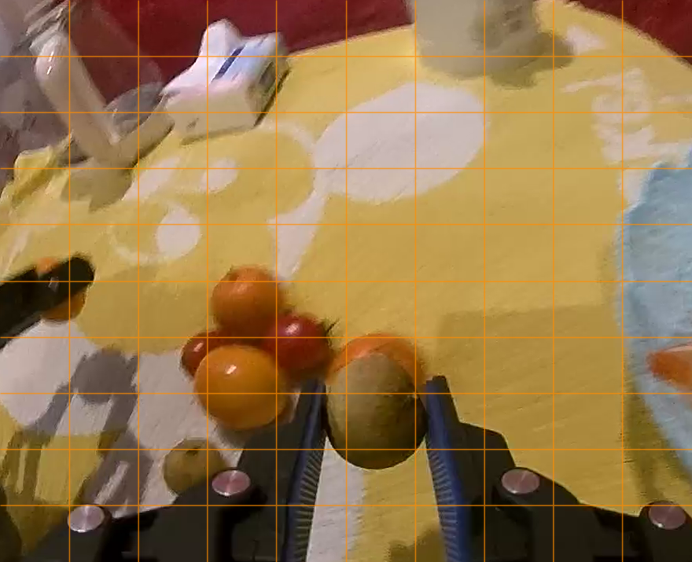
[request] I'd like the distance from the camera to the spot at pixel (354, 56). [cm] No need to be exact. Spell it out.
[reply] Forty-nine centimetres.
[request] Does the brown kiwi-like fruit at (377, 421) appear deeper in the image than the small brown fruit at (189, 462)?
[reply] No.
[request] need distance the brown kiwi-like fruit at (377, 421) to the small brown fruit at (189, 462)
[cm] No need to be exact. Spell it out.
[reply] Twelve centimetres.
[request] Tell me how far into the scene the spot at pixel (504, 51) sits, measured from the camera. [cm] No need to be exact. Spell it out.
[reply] Thirty-eight centimetres.
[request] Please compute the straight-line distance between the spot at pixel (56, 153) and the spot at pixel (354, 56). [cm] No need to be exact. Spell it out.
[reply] Thirty-six centimetres.
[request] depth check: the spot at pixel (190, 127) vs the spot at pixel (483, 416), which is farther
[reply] The spot at pixel (190, 127).
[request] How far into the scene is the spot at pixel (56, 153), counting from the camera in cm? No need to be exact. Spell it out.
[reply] Forty-seven centimetres.
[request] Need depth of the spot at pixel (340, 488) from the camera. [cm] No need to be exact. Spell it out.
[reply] Nineteen centimetres.
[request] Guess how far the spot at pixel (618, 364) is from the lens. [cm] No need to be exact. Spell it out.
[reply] Eighteen centimetres.
